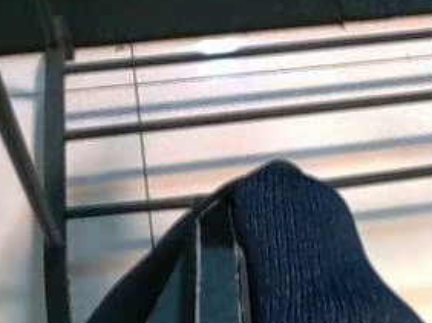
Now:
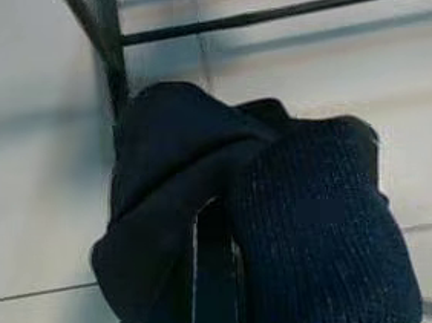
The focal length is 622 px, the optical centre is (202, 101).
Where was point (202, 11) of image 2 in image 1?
[154, 192]
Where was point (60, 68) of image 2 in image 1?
out of view
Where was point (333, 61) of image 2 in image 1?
hidden
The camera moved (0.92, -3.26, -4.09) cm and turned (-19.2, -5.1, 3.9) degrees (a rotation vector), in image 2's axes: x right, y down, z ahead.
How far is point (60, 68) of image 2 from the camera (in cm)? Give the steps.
In image 1: out of view, so can't triangulate
Depth by eye ≈ 93.0 cm
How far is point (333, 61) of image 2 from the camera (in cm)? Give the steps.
In image 1: hidden, so can't triangulate
Depth by eye ≈ 87.7 cm
